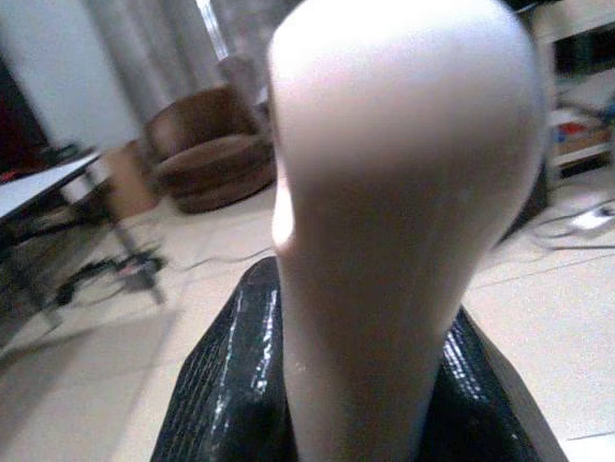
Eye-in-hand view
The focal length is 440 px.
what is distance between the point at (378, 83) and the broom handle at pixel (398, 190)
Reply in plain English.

The direct distance between the point at (378, 83) and the broom handle at pixel (398, 190) works out to 0.012 metres.

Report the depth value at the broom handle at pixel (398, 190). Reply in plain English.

Seen from the camera, the broom handle at pixel (398, 190) lies at a depth of 0.051 metres.

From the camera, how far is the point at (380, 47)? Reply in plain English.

From the look of it, the point at (380, 47) is 0.047 metres from the camera.

